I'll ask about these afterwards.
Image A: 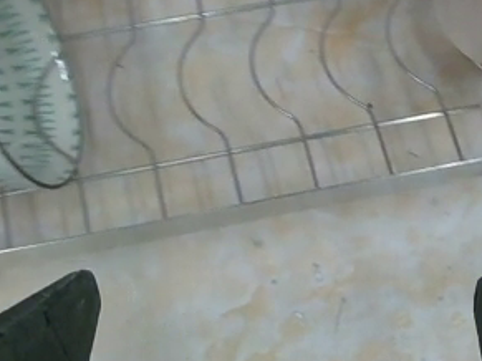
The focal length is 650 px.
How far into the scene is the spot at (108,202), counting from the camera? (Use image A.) 14.6 inches
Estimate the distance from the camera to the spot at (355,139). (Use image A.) 14.9 inches
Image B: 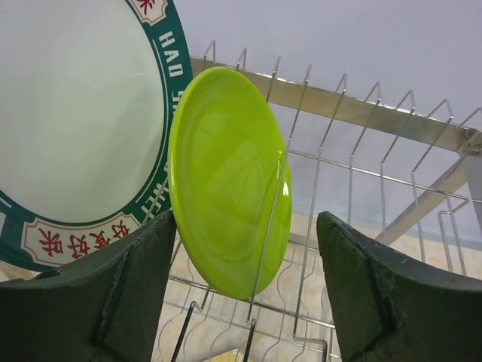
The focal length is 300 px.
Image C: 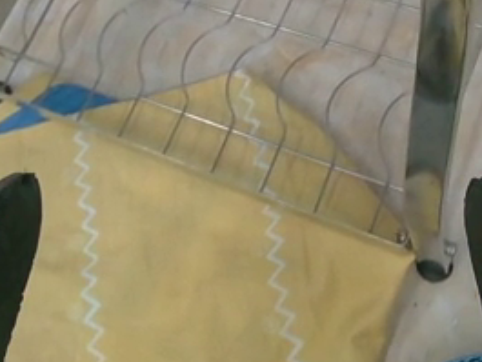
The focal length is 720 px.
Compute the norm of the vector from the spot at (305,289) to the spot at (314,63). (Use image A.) 5.5 inches
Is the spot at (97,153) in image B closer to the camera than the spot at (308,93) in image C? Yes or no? Yes
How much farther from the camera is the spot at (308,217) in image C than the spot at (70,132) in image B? 12.1 inches
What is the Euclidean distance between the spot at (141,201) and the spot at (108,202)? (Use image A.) 0.7 inches
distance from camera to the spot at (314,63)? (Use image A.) 15.6 inches
